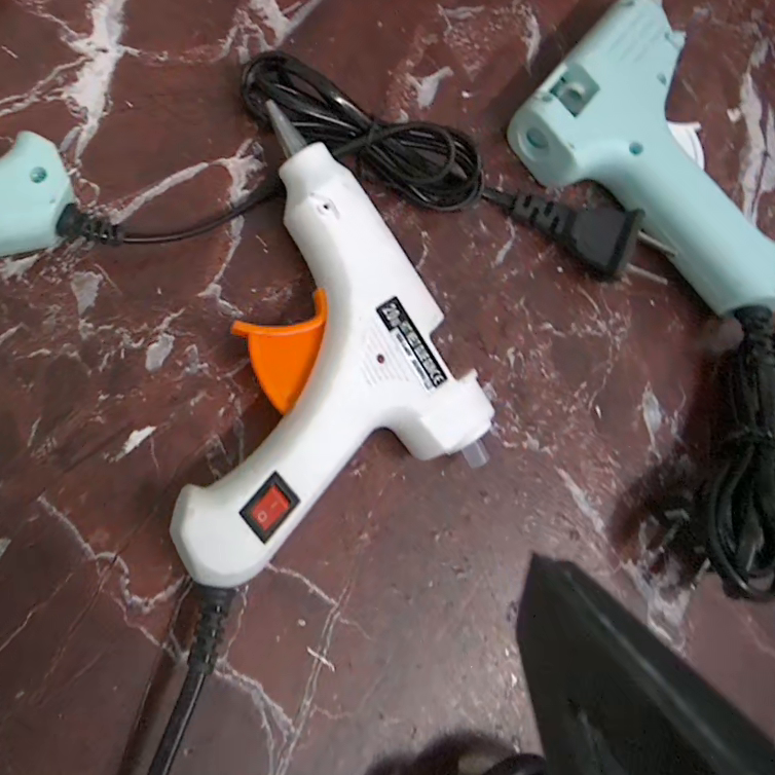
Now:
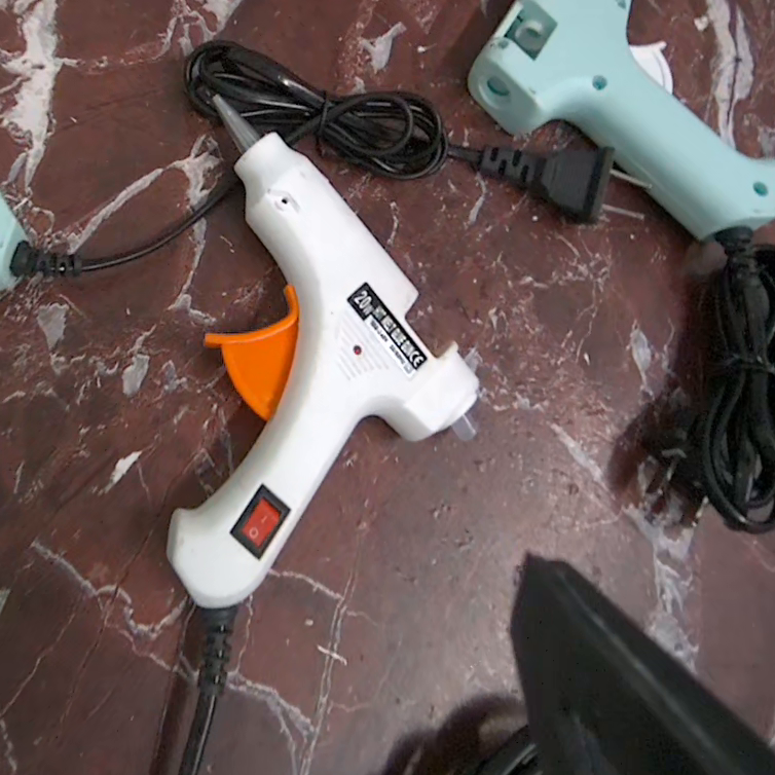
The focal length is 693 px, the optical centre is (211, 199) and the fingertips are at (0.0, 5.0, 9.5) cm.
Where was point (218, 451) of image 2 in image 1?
[230, 439]
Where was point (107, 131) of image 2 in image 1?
[159, 120]
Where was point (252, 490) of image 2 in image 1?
[264, 475]
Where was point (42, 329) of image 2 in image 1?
[75, 294]
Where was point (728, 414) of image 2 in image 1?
[734, 484]
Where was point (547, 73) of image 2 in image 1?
[586, 132]
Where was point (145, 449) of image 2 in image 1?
[159, 425]
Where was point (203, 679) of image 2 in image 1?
[193, 657]
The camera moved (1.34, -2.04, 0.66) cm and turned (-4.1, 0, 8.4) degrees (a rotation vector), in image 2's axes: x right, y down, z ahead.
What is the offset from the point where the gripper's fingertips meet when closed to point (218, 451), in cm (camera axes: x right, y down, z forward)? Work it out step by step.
Match in image 1: (230, 439)
Lens distortion: small
Without the rotation = (230, 439) rotated by (4.1, 0, -8.4) degrees = (260, 380)
Disparity in y = 380 - 451 = -71 px
Pixels from centre = 380 - 199 = 181 px
Depth = (focal length * move down - pixels from centre * move ahead) / disparity = (693 * (-2.04) - 181 * 0.66) / (-71) = (-1413.72 - 119.46) / (-71) = -1533.18 / (-71) = 21.6 cm
Right of the camera ~ 0.2 cm
Down from the camera ~ 7.3 cm
From the fingertips = (right, down, depth) - fingertips = (0.2, 7.3, 21.6) - (0.0, 5.0, 9.5) = (0.2, 2.3, 12.1) cm
Between the fingers? no
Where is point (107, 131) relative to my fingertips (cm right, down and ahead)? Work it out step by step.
Match in image 1: (159, 120)
Lens distortion: small
Without the rotation = (159, 120) rotated by (4.1, 0, -8.4) degrees = (144, 78)
Disparity in y = 78 - 131 = -53 px
Pixels from centre = 78 - 199 = -121 px
Depth = (focal length * move down - pixels from centre * move ahead) / disparity = (693 * (-2.04) - (-121) * 0.66) / (-53) = (-1413.72 - (-79.86)) / (-53) = -1333.86 / (-53) = 25.2 cm
Right of the camera ~ -3.8 cm
Down from the camera ~ -2.3 cm
From the fingertips = (right, down, depth) - fingertips = (-3.8, -2.3, 25.2) - (0.0, 5.0, 9.5) = (-3.8, -7.3, 15.7) cm
Between the fingers? no
